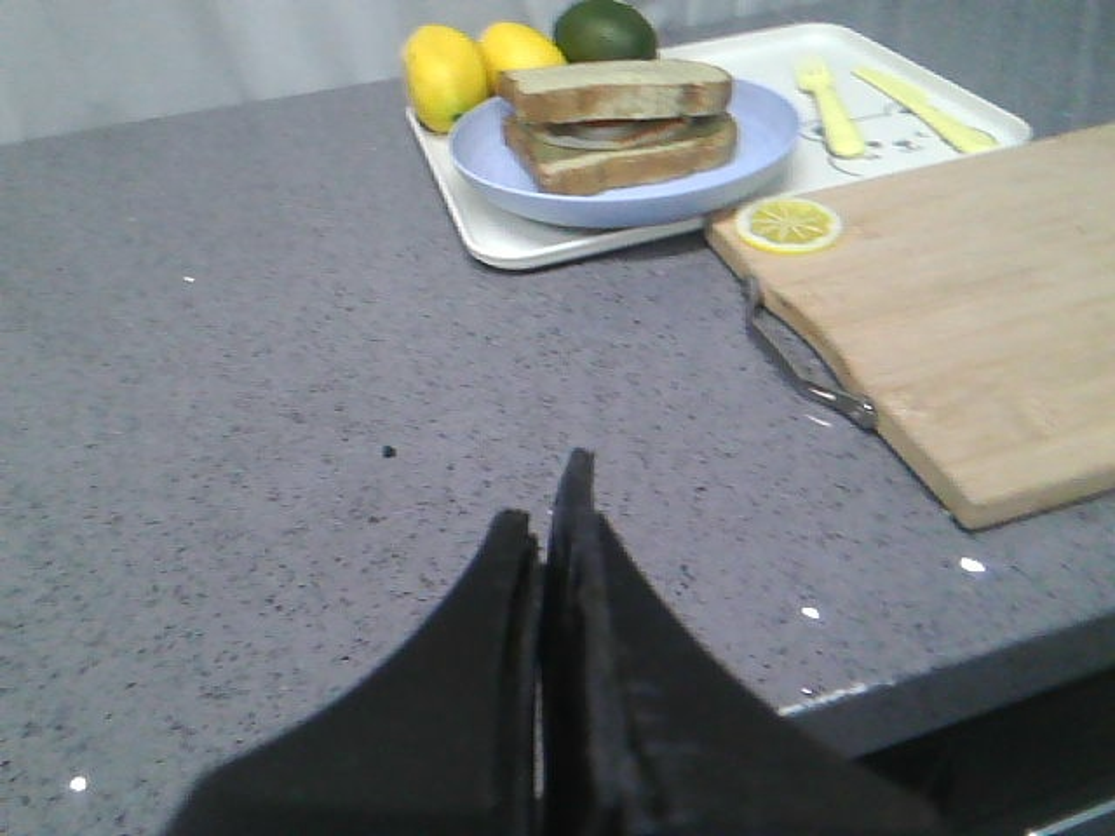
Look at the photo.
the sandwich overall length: 5.9 inches
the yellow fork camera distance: 26.3 inches
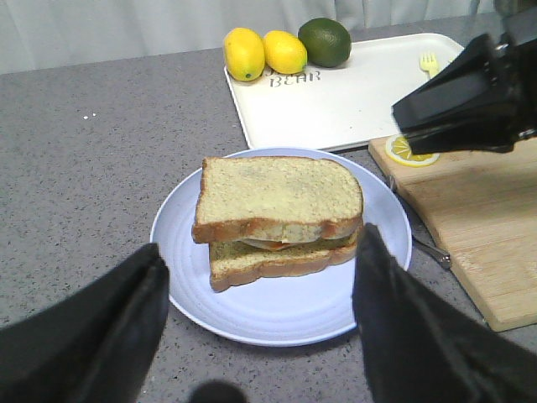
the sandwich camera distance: 13.0 inches
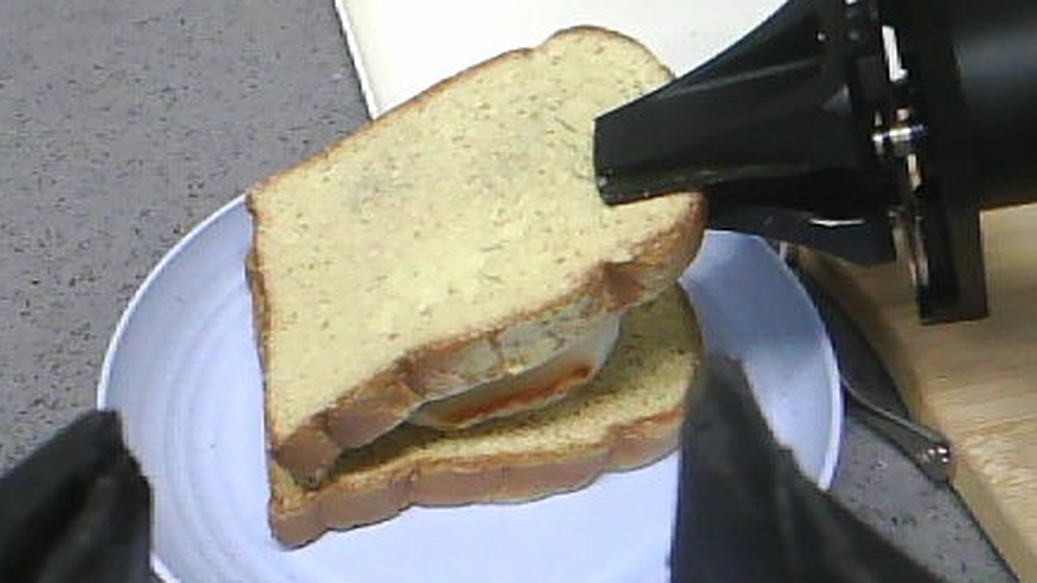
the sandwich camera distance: 12.4 inches
